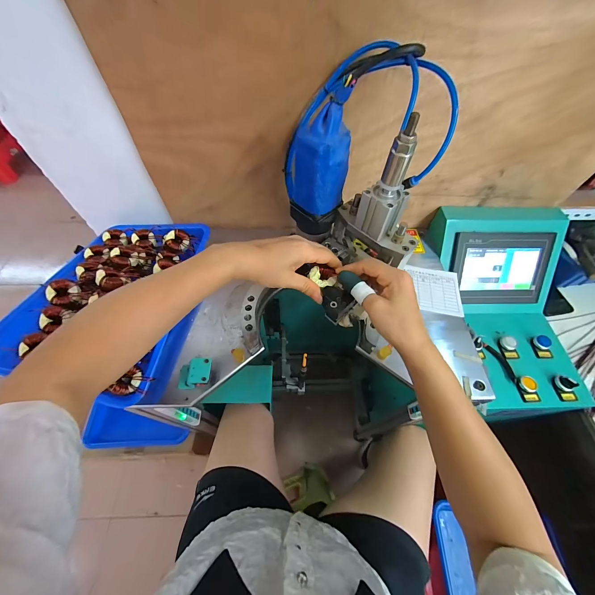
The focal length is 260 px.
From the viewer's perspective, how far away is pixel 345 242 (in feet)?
1.350

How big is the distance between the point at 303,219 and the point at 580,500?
1164mm

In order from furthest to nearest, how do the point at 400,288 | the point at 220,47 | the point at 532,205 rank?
the point at 532,205, the point at 220,47, the point at 400,288

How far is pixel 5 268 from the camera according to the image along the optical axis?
1.738 m

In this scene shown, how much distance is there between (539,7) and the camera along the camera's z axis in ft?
0.971

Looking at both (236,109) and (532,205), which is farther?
(532,205)

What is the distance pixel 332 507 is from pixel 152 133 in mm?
752

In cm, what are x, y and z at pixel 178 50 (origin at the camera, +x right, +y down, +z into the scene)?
(-15.0, -31.0, 32.7)

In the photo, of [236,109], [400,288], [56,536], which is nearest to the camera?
[56,536]

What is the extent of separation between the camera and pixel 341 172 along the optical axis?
0.330m

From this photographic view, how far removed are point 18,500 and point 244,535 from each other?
225 mm

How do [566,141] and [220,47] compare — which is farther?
[566,141]

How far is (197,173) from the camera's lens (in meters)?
0.469

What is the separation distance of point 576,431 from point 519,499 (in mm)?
808

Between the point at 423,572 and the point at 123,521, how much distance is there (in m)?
1.040

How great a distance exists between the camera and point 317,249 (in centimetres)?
32.4

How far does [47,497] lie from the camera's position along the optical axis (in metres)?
0.171

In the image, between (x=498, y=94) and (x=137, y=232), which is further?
(x=137, y=232)

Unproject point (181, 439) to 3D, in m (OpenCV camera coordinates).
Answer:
(-0.284, 0.348, 0.640)

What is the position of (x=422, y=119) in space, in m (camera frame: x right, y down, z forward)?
(0.190, -0.269, 0.395)

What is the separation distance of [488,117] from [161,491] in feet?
4.742

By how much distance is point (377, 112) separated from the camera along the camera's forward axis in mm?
386

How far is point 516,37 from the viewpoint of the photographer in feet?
1.049
